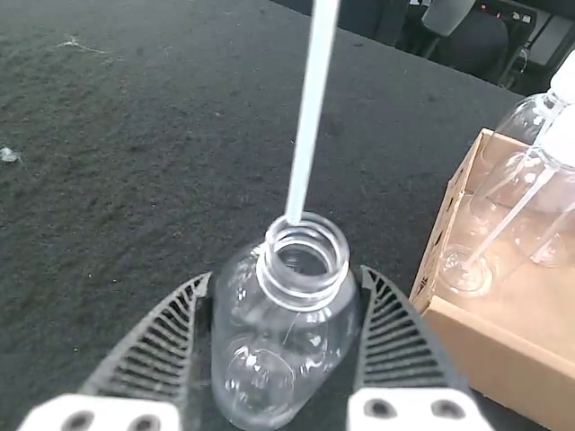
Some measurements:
The estimated depth of the box wall at [485, 345] from the camera is 195 mm.
The range from the camera to the spot at [115, 418] is 73 mm.
The camera is separated from the spot at [66, 39] by 349 mm.
Of the pair the spot at [381, 66] and the spot at [83, 89], the one farther out is the spot at [381, 66].
The distance from the camera to the spot at [550, 142] is 183 mm.
